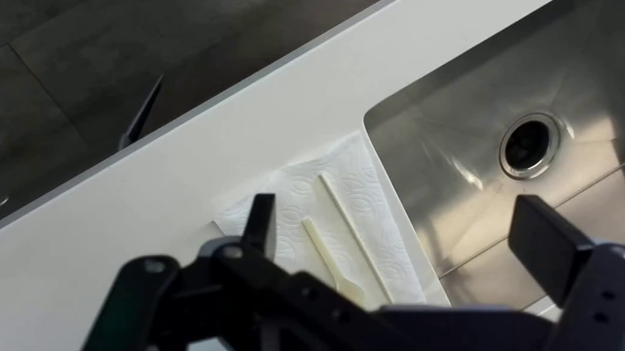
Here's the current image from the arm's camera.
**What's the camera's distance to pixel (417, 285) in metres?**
0.568

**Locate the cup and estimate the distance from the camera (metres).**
Cup not found.

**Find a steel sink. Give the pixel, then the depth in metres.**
(450, 133), 0.700m

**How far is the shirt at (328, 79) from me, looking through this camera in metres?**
Shirt not visible.

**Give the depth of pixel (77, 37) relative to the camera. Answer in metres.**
1.113

